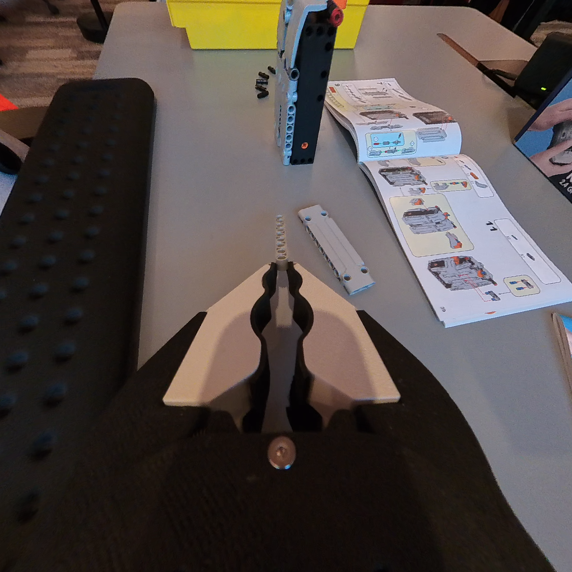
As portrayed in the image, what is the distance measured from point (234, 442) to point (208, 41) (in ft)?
1.697

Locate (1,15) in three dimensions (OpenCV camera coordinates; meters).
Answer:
(-2.384, -2.267, 2.007)

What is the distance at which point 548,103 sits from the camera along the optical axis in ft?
0.837

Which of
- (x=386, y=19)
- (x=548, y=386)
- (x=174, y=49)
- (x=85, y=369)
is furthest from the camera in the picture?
(x=386, y=19)

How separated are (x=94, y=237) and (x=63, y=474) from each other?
0.459 ft

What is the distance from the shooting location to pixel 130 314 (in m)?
0.159

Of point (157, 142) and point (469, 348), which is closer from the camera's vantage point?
point (469, 348)

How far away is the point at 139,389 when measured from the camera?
0.219 ft

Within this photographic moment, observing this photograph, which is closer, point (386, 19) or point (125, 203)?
point (125, 203)

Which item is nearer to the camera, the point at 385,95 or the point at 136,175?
the point at 136,175

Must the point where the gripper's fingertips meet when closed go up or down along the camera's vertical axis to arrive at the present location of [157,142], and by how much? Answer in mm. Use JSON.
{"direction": "up", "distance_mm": 142}

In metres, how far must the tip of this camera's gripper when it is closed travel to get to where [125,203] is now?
0.143

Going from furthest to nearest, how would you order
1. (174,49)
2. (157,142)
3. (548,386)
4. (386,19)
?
1. (386,19)
2. (174,49)
3. (157,142)
4. (548,386)

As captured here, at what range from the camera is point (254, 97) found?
314 mm

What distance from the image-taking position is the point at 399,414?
61 millimetres

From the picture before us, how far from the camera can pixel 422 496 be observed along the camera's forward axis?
4.4cm

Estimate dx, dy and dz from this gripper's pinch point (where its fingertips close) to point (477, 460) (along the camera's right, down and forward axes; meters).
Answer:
(0.043, 0.051, -0.101)

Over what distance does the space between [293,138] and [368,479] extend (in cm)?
25.6

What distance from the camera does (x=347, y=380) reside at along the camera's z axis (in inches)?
2.72

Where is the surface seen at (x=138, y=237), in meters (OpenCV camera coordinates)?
(-0.115, -0.038, 0.189)

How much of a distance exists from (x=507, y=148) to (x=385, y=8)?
0.483 metres

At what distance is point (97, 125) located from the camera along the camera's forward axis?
23.3 centimetres

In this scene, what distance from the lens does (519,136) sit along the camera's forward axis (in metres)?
0.287

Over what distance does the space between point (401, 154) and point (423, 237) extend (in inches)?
4.48

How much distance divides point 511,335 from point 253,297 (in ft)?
0.645

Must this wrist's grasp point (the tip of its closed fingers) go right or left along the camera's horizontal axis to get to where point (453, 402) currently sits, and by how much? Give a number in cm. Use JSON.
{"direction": "right", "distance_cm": 4.6}

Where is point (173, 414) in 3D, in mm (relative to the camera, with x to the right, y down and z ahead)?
(-29, 33, 61)
